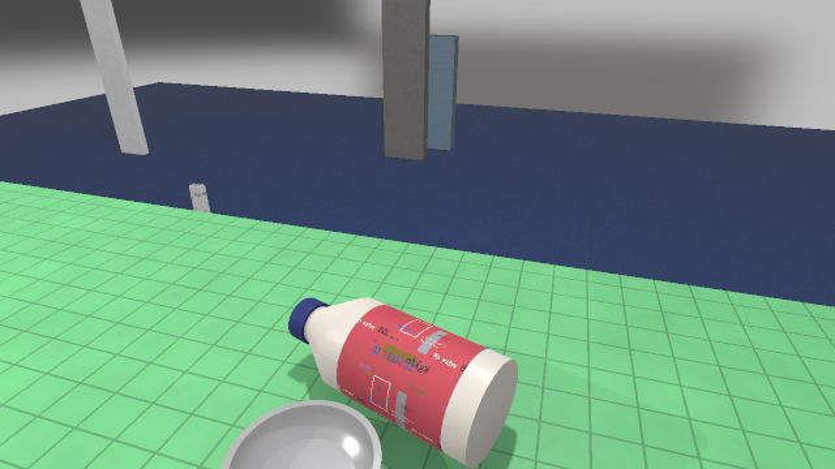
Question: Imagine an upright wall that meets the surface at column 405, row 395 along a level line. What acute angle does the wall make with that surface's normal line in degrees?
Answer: 66°

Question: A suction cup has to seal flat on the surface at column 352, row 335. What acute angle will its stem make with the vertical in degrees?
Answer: 35°

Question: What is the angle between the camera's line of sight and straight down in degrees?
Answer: 63°

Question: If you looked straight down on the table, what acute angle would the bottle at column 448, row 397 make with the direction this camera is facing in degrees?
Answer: 55°

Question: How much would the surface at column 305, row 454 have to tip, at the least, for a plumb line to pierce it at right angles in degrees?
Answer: 0°

